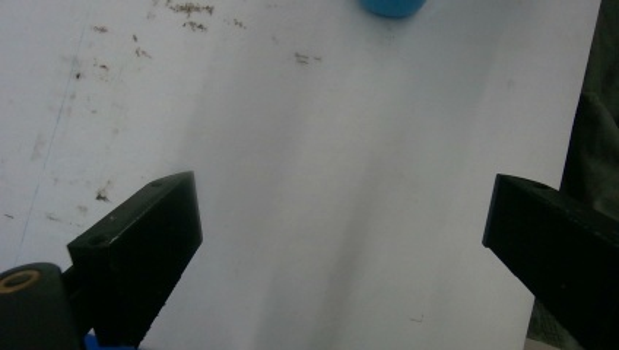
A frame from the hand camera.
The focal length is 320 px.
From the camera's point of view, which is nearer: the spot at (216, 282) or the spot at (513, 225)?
Looks like the spot at (513, 225).
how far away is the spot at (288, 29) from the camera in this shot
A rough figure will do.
Approximately 0.19 metres.
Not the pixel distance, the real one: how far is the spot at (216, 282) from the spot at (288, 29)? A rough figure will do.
It's about 0.15 metres.
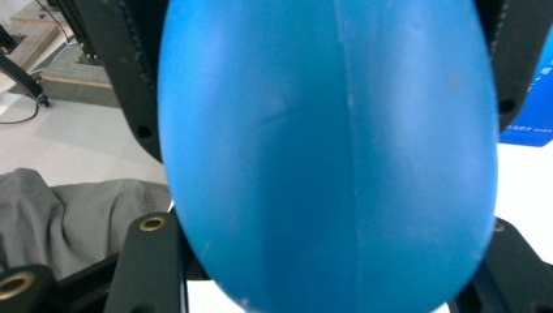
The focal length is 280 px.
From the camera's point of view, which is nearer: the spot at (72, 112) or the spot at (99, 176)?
Looks like the spot at (99, 176).
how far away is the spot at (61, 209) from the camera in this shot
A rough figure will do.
Approximately 0.36 metres.
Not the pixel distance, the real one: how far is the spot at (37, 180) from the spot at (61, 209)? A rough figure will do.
It's about 0.05 metres.
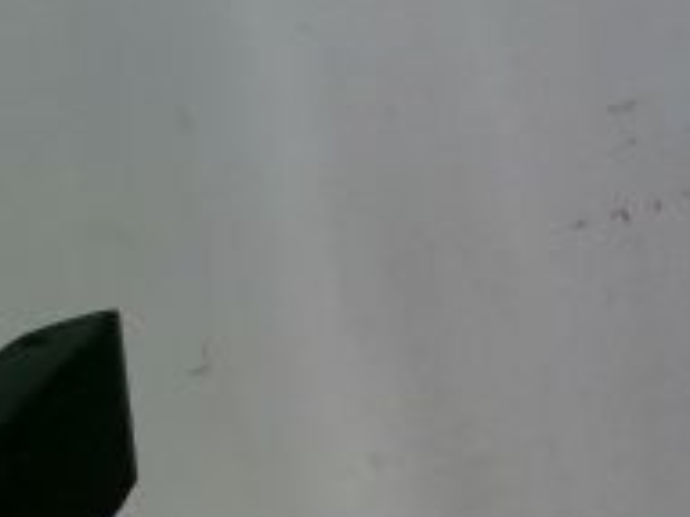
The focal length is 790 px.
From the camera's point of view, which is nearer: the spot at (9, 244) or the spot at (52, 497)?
Looks like the spot at (52, 497).
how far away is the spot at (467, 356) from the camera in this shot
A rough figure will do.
Approximately 0.20 metres.
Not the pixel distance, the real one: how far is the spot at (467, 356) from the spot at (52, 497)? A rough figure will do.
It's about 0.14 metres.
